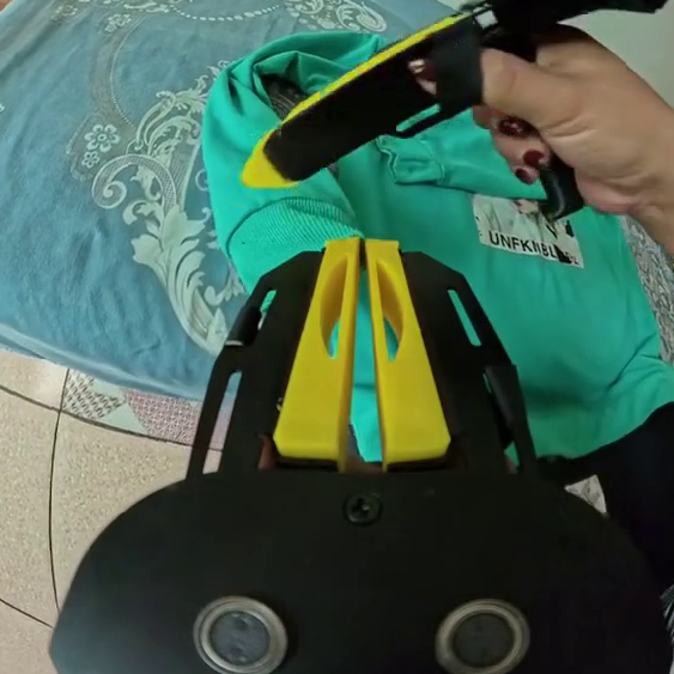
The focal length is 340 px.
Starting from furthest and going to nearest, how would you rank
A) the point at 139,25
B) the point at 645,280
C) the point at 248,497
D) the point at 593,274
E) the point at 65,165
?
the point at 645,280 > the point at 593,274 > the point at 139,25 > the point at 65,165 > the point at 248,497

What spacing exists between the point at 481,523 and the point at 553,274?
2.381 ft

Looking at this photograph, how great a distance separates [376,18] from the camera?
696 millimetres

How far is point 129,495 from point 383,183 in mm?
1286

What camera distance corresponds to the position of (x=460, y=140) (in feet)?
2.011

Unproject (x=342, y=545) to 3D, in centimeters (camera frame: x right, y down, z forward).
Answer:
(0.0, 3.5, 5.2)

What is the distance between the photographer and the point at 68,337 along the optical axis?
0.356 metres

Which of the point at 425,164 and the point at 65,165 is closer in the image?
the point at 65,165

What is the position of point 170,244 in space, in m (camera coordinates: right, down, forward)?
(-0.220, -0.110, 0.401)

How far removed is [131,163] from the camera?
1.313ft

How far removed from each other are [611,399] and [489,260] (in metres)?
0.408

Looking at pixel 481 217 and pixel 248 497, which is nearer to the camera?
pixel 248 497

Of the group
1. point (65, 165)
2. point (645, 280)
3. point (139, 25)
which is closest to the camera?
point (65, 165)

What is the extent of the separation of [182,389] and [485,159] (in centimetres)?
72.4

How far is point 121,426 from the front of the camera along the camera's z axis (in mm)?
1045

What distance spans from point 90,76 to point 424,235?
27.09 inches

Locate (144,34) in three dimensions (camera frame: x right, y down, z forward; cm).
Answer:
(-43.3, -59.5, 44.6)

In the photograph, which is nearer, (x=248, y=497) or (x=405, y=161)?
(x=248, y=497)

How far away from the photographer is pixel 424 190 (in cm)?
55.9

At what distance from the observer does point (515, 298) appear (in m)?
0.568

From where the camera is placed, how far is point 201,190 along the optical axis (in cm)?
42.9

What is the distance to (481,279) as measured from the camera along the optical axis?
1.804 feet

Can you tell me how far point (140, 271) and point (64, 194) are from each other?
17.5cm
